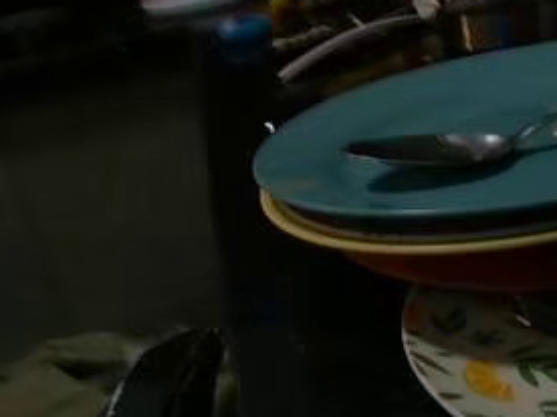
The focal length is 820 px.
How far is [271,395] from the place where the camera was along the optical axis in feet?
0.863

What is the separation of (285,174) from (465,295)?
95 mm

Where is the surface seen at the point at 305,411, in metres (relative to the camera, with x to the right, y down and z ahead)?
(0.009, 0.063, 0.251)

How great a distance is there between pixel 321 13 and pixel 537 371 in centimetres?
80.1

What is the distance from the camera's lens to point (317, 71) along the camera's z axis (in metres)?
0.731

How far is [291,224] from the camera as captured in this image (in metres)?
0.302

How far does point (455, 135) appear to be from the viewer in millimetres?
331

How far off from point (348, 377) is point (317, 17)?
2.547 feet

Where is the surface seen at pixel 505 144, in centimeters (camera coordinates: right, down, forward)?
(9.0, -2.6, 31.6)

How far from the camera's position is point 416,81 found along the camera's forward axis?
43.1cm

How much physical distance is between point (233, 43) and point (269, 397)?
28.04 inches

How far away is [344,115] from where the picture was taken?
1.333ft

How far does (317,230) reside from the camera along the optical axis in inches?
11.42

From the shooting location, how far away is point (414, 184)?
0.306 meters

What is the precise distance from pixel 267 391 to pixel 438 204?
0.083m

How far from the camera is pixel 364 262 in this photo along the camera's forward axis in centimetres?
29.5

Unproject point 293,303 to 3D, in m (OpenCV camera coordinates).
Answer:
(0.006, 0.037, 0.318)
